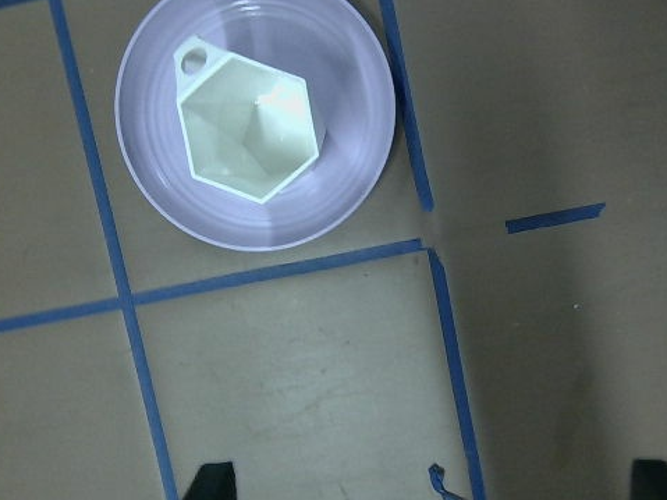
**Question:** Which way is the plate at pixel (276, 17) from the hand, and how far along each of the hand's axes?
**Answer:** Left 9.1 centimetres, up 18.1 centimetres, forward 31.9 centimetres.

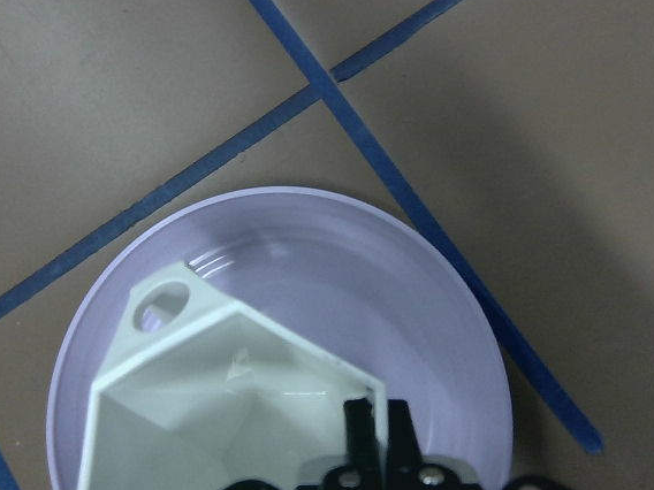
**Question:** Which way is the plate at pixel (333, 268) from the hand, and how far along each of the hand's axes?
**Answer:** Left 1.6 centimetres, up 3.3 centimetres, forward 9.4 centimetres.

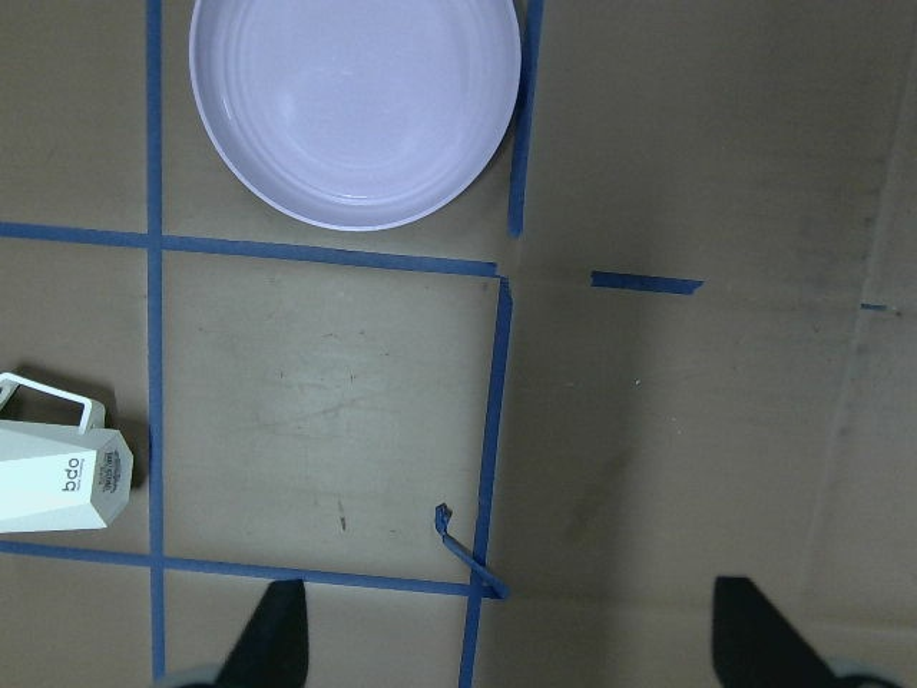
**Question:** Which way is the plate at pixel (358, 113) from the hand, and how far along each of the hand's axes?
**Answer:** Left 7.8 centimetres, up 17.7 centimetres, forward 28.0 centimetres.

